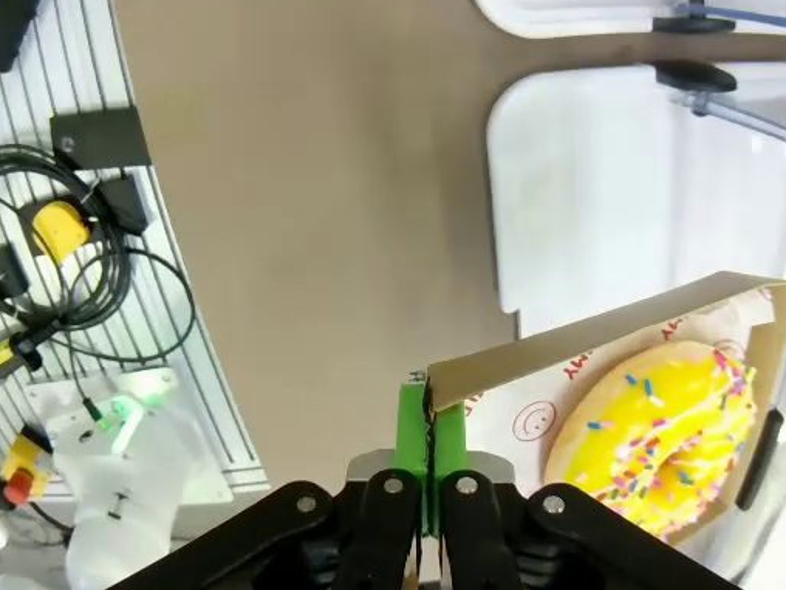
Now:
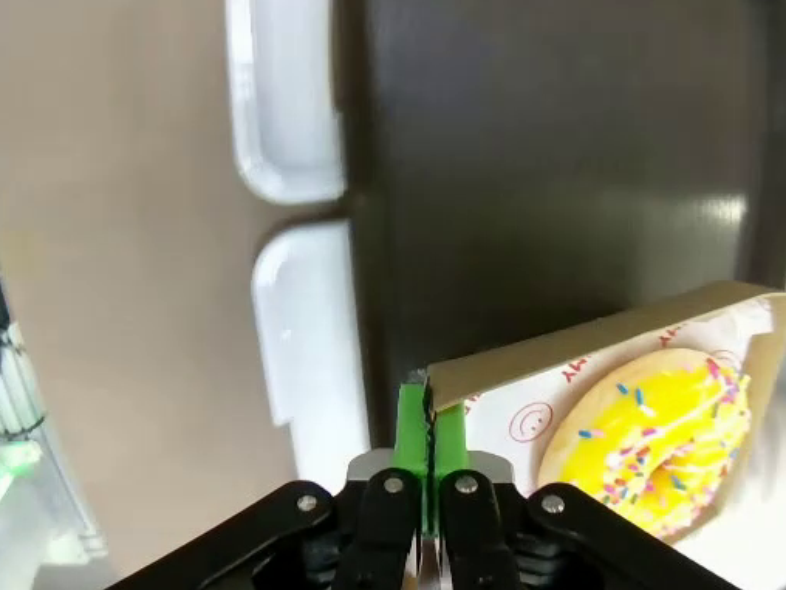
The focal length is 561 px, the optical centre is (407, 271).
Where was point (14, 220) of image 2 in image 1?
[170, 79]
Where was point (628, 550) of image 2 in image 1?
on the gripper
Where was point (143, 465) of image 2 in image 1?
[324, 377]
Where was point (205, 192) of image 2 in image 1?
[420, 32]
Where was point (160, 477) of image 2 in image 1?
[344, 391]
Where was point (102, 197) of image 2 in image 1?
[289, 41]
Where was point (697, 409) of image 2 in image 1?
moved
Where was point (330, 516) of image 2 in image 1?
on the gripper
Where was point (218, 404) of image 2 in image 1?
[425, 296]
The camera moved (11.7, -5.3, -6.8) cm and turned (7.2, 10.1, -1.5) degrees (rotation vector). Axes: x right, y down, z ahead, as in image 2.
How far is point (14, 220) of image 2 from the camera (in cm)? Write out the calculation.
In image 1: (170, 79)
Lens distortion: too large to triangulate
Depth ≈ 40.8 cm
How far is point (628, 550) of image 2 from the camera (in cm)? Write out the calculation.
In image 1: it moves with the camera, so can't triangulate
Depth ≈ 8.5 cm
